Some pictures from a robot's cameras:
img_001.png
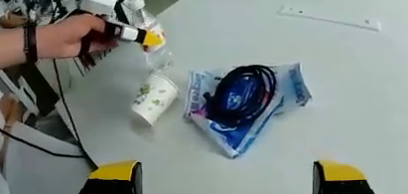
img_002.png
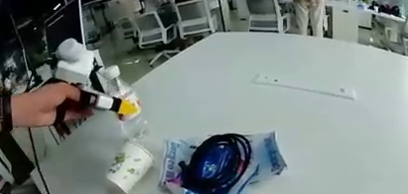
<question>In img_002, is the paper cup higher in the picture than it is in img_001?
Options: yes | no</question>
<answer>no</answer>
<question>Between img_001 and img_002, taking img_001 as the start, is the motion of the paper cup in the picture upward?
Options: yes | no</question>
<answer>no</answer>
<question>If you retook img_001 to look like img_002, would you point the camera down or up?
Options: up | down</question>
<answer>up</answer>
